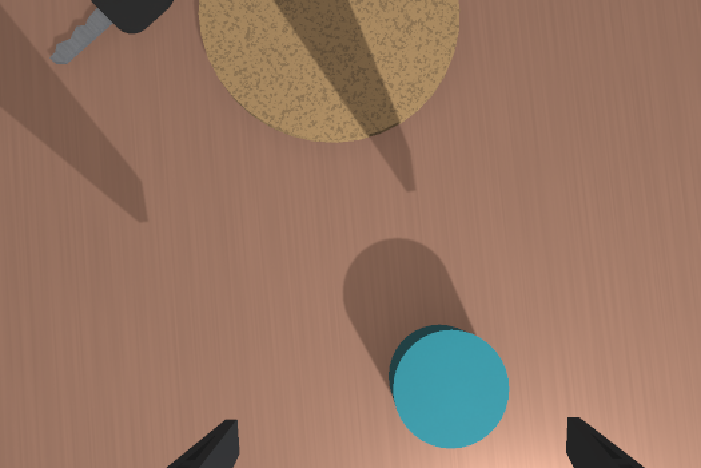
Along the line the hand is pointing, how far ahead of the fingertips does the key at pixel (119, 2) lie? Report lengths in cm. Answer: Approx. 8.3 centimeters.
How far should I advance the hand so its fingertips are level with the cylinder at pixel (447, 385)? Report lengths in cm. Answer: I'd say 3.5 centimeters.
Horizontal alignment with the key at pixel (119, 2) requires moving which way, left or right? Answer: Left, I think.
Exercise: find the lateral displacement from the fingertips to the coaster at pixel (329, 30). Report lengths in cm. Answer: Maybe 2.9 centimeters to the left.
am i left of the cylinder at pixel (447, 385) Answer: Yes.
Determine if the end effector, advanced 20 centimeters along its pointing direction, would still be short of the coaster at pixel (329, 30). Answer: No.
